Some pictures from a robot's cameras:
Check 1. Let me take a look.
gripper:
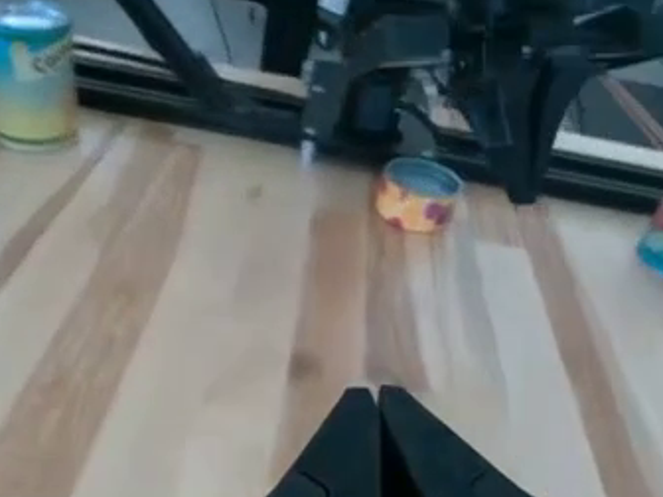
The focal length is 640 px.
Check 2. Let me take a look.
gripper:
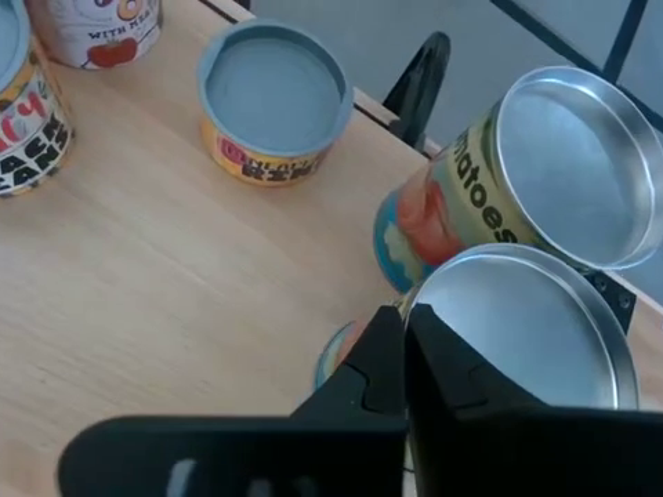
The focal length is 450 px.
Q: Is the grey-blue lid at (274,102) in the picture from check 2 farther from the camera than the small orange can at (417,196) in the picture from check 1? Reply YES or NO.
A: NO
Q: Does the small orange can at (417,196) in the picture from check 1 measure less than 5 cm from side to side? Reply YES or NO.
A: NO
